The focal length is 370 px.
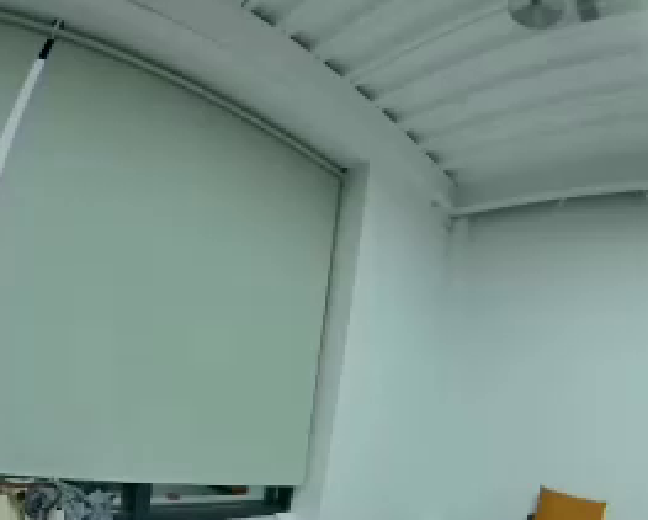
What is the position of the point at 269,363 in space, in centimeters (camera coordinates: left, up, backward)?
(26.7, -50.4, -179.5)

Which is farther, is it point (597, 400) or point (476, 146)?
point (476, 146)

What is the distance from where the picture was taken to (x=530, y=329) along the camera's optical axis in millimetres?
2228

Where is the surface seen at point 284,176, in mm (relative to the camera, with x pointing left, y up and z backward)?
(204, 454, -2095)

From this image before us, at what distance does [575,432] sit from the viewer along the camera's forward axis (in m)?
1.804

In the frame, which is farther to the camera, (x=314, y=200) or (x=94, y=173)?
(x=314, y=200)

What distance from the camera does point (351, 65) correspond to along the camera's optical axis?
81.24 inches

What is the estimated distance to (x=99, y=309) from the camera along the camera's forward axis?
4.420 ft

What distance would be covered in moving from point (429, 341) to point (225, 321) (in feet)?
4.659

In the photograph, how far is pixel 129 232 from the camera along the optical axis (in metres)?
1.492

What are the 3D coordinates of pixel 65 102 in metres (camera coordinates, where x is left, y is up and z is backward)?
(1.027, 0.745, -1.420)

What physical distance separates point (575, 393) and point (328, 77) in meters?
2.185

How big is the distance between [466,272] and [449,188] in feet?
1.956

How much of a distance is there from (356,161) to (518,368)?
62.50 inches

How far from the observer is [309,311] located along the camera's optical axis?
2021 mm

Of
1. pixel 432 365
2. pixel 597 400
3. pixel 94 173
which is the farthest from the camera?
pixel 432 365

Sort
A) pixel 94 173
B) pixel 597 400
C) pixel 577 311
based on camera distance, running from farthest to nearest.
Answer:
pixel 577 311 → pixel 597 400 → pixel 94 173

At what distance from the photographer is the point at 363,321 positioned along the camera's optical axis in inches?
80.69

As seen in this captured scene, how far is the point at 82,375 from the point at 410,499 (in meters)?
2.150

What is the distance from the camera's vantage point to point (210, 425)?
152.4 cm

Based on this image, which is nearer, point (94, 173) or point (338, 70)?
point (94, 173)

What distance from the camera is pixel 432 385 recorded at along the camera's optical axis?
7.896 feet

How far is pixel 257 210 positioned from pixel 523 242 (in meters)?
1.738
